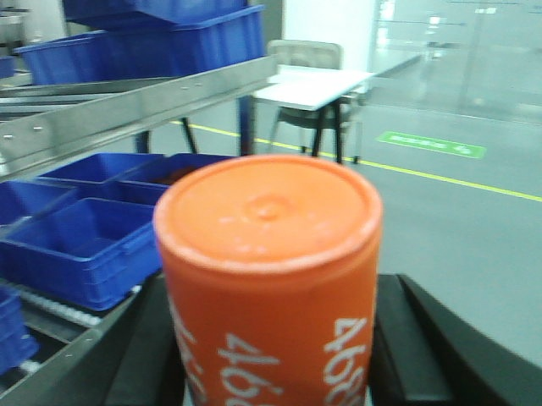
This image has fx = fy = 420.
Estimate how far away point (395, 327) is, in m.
0.092
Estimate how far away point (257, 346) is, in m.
0.077
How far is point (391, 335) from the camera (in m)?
0.091
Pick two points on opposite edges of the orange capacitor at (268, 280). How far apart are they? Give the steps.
True span ≈ 4.1 cm
Edge pixels: (165, 280), (377, 280)
Span in pixels = 377 - 165 = 212 px
